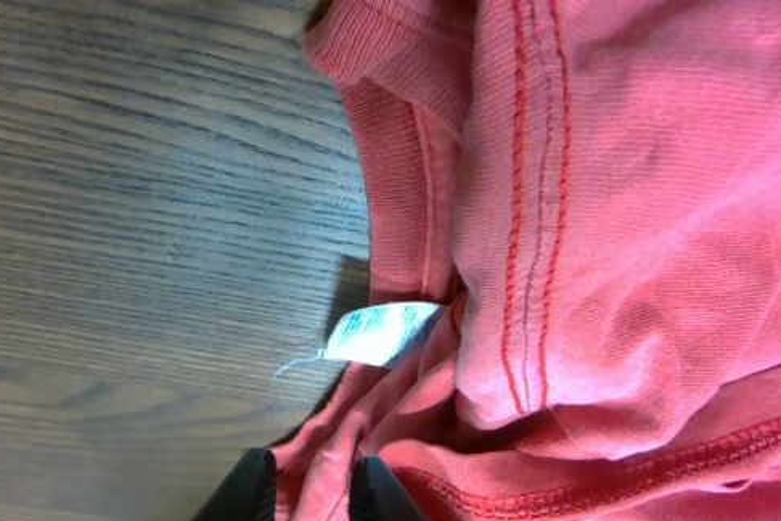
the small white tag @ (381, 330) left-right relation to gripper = Right.
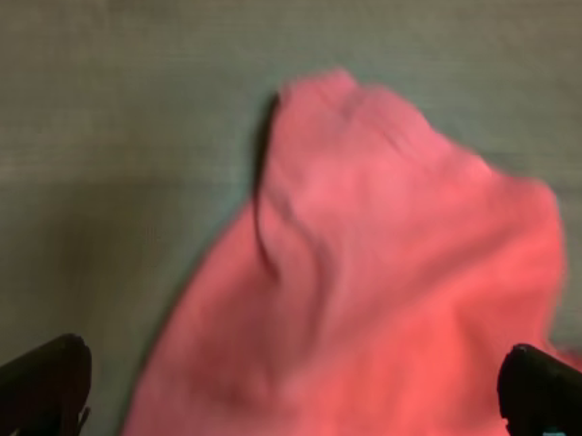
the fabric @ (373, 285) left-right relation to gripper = Right.
